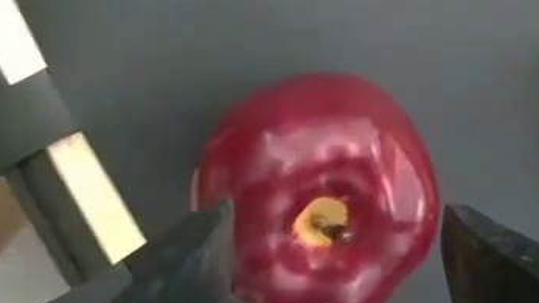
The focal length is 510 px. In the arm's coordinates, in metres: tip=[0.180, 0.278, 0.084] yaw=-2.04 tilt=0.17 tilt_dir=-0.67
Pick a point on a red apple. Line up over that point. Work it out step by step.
Red apple: at (317, 196)
Where the gripper would land: (340, 202)
Gap right in the image: about -0.006 m
Gap up in the image: about 0.001 m
Image right, in the arm's axes = (cos(yaw), sin(yaw)) = (cos(-2.04), sin(-2.04)) = (-0.452, -0.892)
Image up, in the arm's axes = (-sin(yaw), cos(yaw)) = (0.892, -0.452)
Move = gap right * image right + gap up * image up = -0.006 * (-0.452, -0.892) + 0.001 * (0.892, -0.452) = (0.004, 0.005) m
New position = tip + move = (0.180, 0.278) + (0.004, 0.005) = (0.184, 0.283) m
Distance to move = sqrt(0.004^2 + 0.005^2) = 0.006 m
Lined up already (within 0.02 m)? 0.006 < 0.02, so yes
